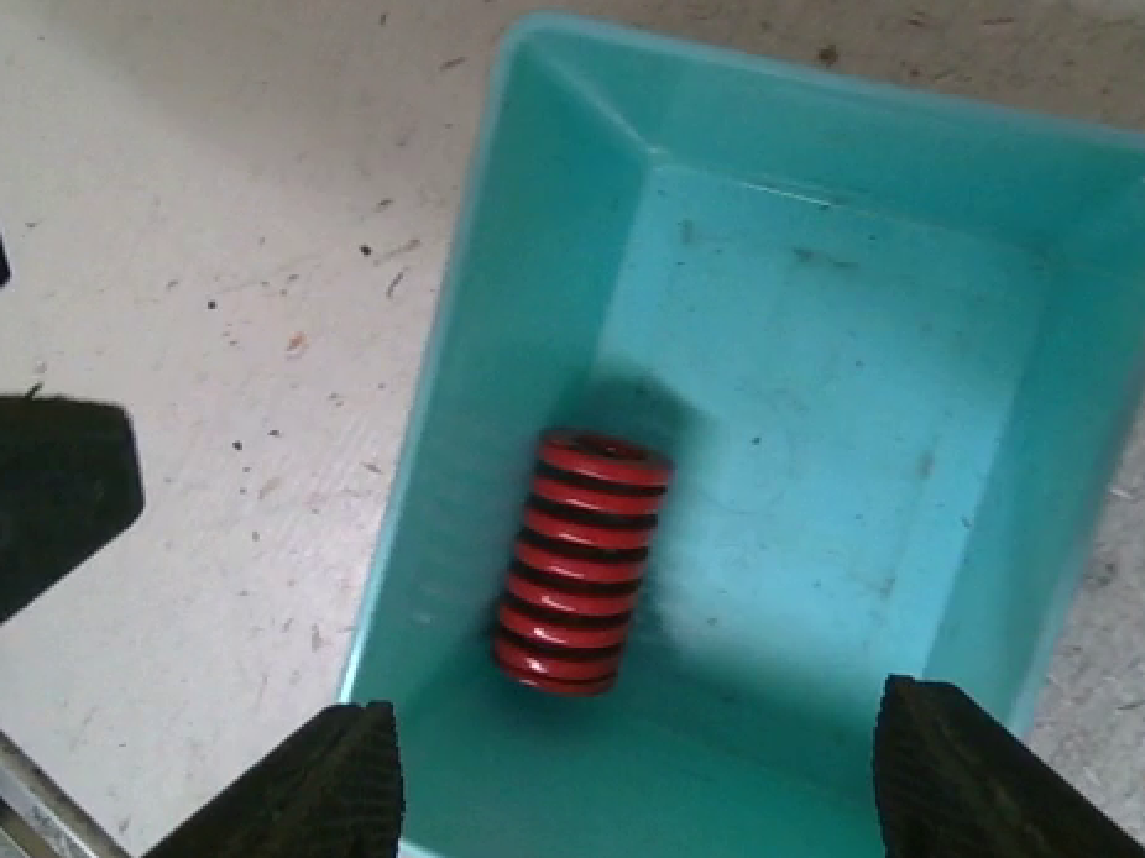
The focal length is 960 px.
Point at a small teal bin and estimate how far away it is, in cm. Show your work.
Location: (476, 288)
Opposite edges: (405, 435), (1070, 600)
Apparent span = sqrt((1070 - 405)^2 + (600 - 435)^2) = 685 px
Actual span: about 10.7 cm
Distance from the camera = focal length * actual span / apparent span = 960 * 10.7 / 685 = 15.0 cm
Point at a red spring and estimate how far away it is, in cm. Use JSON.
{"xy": [579, 560], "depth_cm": 19.9}
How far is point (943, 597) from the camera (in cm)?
20.5
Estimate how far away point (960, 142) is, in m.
0.147
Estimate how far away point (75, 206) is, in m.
0.267
